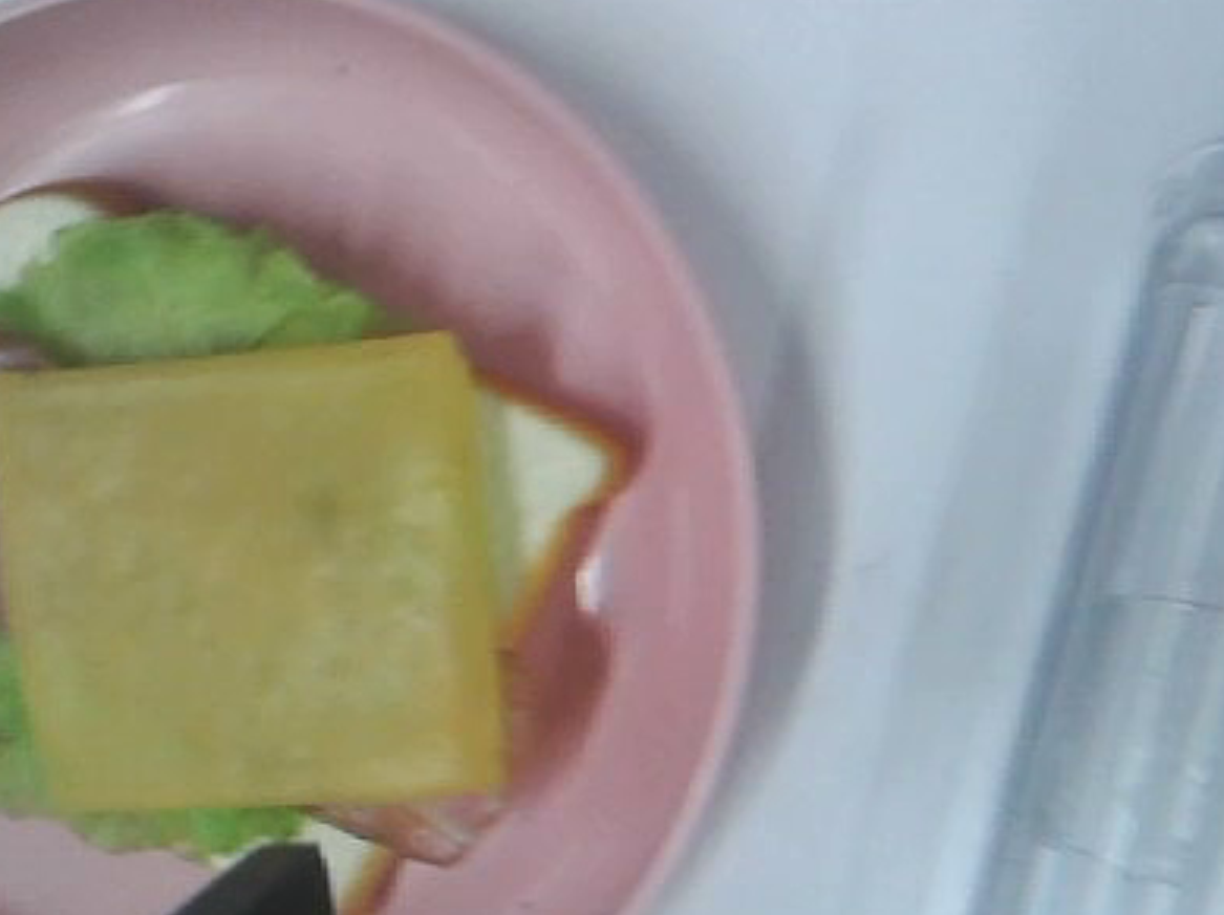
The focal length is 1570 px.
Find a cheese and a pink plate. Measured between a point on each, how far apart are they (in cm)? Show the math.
Cheese: pixel (243, 558), depth ≈ 27.5 cm
Pink plate: pixel (294, 102), depth ≈ 28.8 cm
Offset across the image ≈ 8.3 cm
Depth offset = 28.8 - 27.5 = 1.3 cm
Straight-line distance = √(offset across the image² + depth offset²) = √(8.3² + 1.3²) = 8.4 cm
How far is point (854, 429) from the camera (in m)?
0.294
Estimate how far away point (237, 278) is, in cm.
27.6
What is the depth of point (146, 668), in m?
0.282
